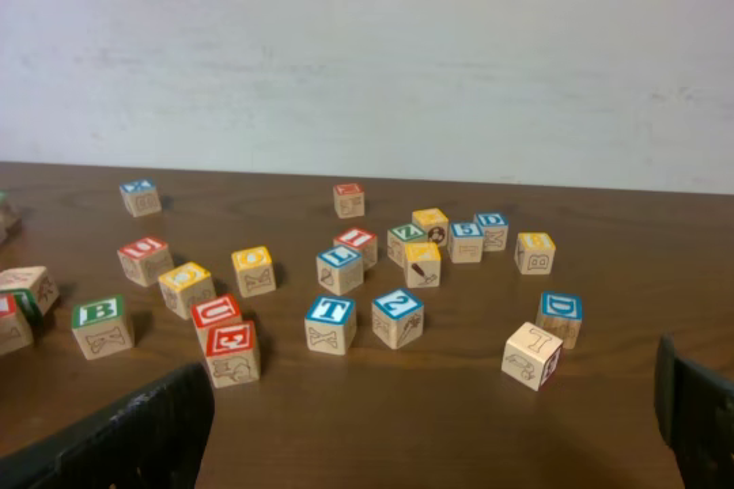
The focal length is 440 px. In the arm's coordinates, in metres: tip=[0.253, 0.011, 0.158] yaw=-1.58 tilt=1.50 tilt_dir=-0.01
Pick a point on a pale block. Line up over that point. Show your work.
Pale block: at (532, 355)
Spot straight below the gripper: below the picture
Gap right in the picture: about 0.072 m
Gap up in the picture: about 0.161 m
Picture right, in the arm's axes = (cos(yaw), sin(yaw)) = (cos(-1.58), sin(-1.58)) = (-0.009, -1.000)
Picture up, in the arm's axes = (-sin(yaw), cos(yaw)) = (1.000, -0.009)
Move = gap right * picture right + gap up * picture up = 0.072 * (-0.009, -1.000) + 0.161 * (1.000, -0.009) = (0.160, -0.073) m
Goal = tip + move = (0.253, 0.011) + (0.160, -0.073) = (0.413, -0.062) m
Distance to move = sqrt(0.160^2 + (-0.073)^2) = 0.176 m
Lined up before the move (within 0.02 m)? 0.176 >= 0.02, so no
